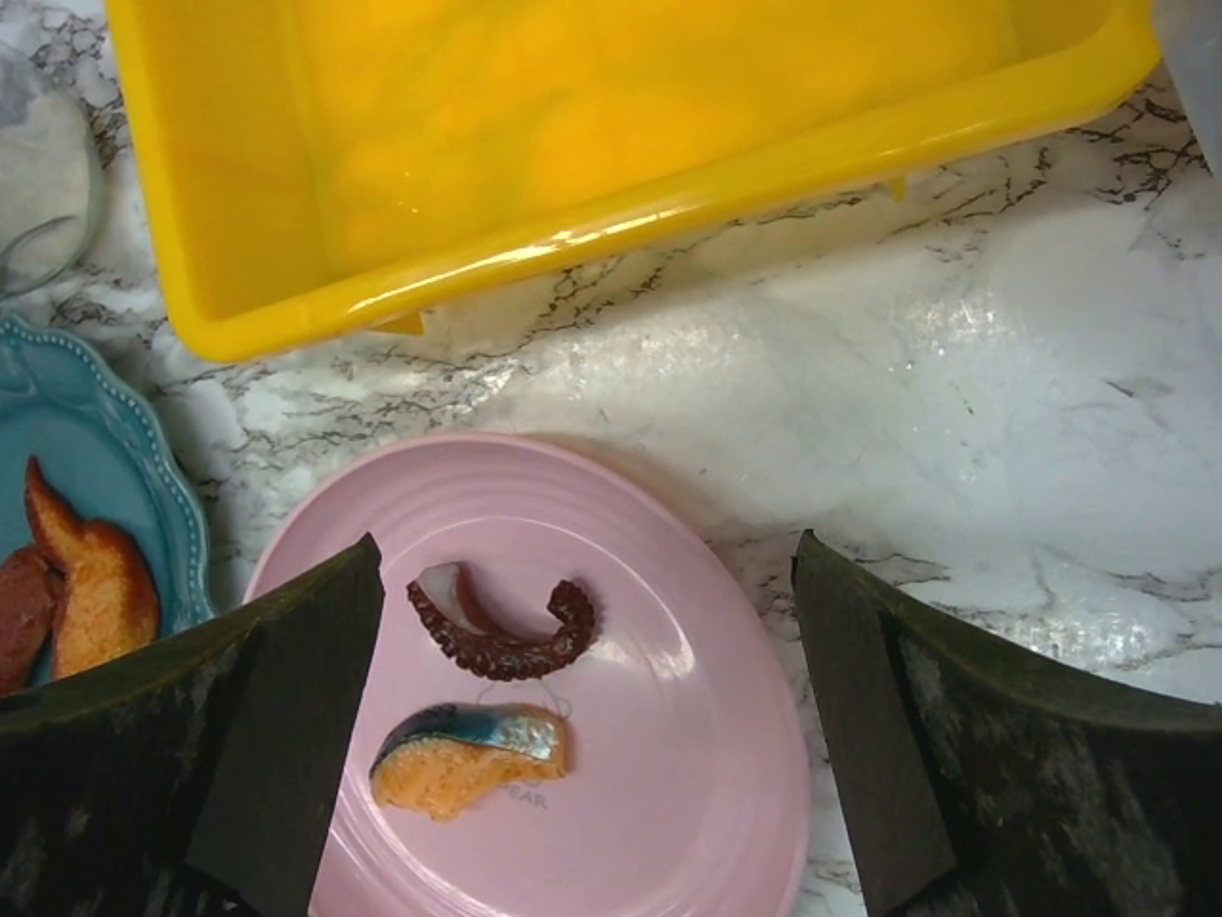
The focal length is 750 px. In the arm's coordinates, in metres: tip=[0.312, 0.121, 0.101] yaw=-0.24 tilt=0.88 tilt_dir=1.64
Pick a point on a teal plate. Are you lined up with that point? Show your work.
Teal plate: pixel (69, 411)
Spot straight below the gripper: (671, 522)
Offset right in the picture ~ -0.255 m
Offset up in the picture ~ 0.034 m
Picture right, in the arm's axes = (cos(yaw), sin(yaw)) = (cos(-0.24), sin(-0.24)) = (0.971, -0.238)
Picture up, in the arm's axes = (-sin(yaw), cos(yaw)) = (0.238, 0.971)
Move = offset right * picture right + offset up * picture up = -0.255 * (0.971, -0.238) + 0.034 * (0.238, 0.971) = (-0.240, 0.094) m
New position = tip + move = (0.312, 0.121) + (-0.240, 0.094) = (0.072, 0.215) m
Length of the move = sqrt((-0.240)**2 + 0.094**2) = 0.258 m
Lined up (within 0.02 m)? 0.258 >= 0.02, so no
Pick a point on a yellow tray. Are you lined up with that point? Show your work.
Yellow tray: pixel (358, 163)
Spot straight below the gripper: (671, 522)
Offset right in the picture ~ -0.115 m
Offset up in the picture ~ 0.118 m
Picture right, in the arm's axes = (cos(yaw), sin(yaw)) = (cos(-0.24), sin(-0.24)) = (0.971, -0.238)
Picture up, in the arm's axes = (-sin(yaw), cos(yaw)) = (0.238, 0.971)
Move = offset right * picture right + offset up * picture up = -0.115 * (0.971, -0.238) + 0.118 * (0.238, 0.971) = (-0.084, 0.142) m
New position = tip + move = (0.312, 0.121) + (-0.084, 0.142) = (0.228, 0.263) m
Length of the move = sqrt((-0.084)**2 + 0.142**2) = 0.165 m
Lined up (within 0.02 m)? 0.165 >= 0.02, so no
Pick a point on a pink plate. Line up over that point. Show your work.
Pink plate: pixel (676, 816)
Spot straight below the gripper: (671, 522)
Offset right in the picture ~ -0.006 m
Offset up in the picture ~ -0.098 m
Picture right, in the arm's axes = (cos(yaw), sin(yaw)) = (cos(-0.24), sin(-0.24)) = (0.971, -0.238)
Picture up, in the arm's axes = (-sin(yaw), cos(yaw)) = (0.238, 0.971)
Move = offset right * picture right + offset up * picture up = -0.006 * (0.971, -0.238) + (-0.098) * (0.238, 0.971) = (-0.029, -0.094) m
New position = tip + move = (0.312, 0.121) + (-0.029, -0.094) = (0.283, 0.027) m
Length of the move = sqrt((-0.029)**2 + (-0.094)**2) = 0.098 m
Lined up before the move (within 0.02 m)? 0.098 >= 0.02, so no
